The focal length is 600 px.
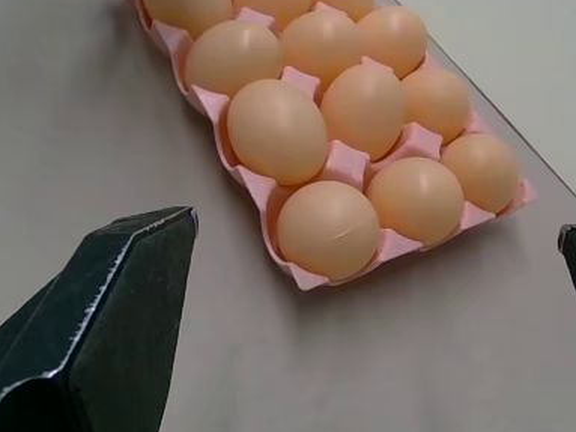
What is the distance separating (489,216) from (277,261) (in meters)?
0.10

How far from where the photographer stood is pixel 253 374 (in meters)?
0.22

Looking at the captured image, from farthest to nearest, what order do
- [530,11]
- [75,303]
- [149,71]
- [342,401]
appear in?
[530,11], [149,71], [342,401], [75,303]

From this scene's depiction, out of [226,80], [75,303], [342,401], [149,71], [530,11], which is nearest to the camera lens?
[75,303]

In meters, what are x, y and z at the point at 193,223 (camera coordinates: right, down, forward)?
(-0.016, 0.001, 0.106)

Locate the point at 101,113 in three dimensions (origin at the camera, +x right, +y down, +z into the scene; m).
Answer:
(-0.086, -0.048, 0.281)

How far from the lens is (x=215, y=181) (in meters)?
0.27

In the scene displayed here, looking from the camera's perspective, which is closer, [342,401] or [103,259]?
[103,259]

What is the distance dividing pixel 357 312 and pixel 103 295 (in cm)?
18.8

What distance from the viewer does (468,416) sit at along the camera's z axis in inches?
8.87

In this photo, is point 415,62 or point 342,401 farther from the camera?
point 415,62

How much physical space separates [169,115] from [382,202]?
0.383 ft

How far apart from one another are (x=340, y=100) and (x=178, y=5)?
0.298 ft

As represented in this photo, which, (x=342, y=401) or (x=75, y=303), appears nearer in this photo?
(x=75, y=303)

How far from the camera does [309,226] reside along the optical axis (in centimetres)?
22.3

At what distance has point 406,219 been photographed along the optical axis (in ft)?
0.79

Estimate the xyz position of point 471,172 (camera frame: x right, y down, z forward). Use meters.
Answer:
(0.083, -0.020, 0.262)

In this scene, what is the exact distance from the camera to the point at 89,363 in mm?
62

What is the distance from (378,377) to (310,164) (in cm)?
8.8

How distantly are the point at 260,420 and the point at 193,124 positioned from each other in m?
0.15

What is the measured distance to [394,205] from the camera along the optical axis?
242 mm

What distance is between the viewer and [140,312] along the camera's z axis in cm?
7.6

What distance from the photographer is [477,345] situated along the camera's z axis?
24.7cm
